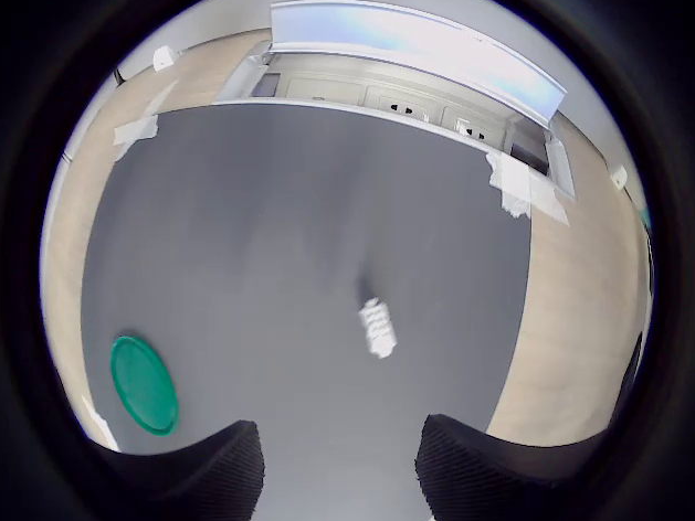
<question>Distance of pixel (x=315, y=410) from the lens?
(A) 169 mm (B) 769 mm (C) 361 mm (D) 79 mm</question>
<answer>(A) 169 mm</answer>
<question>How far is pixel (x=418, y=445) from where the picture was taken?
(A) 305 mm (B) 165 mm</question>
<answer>(B) 165 mm</answer>
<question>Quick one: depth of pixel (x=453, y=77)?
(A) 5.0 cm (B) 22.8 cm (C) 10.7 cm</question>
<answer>(B) 22.8 cm</answer>
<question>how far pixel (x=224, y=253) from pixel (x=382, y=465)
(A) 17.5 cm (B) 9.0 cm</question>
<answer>(A) 17.5 cm</answer>
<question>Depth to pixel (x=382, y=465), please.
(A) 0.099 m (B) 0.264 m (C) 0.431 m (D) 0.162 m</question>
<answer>(D) 0.162 m</answer>
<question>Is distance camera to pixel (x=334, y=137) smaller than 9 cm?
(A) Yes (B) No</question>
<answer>(B) No</answer>
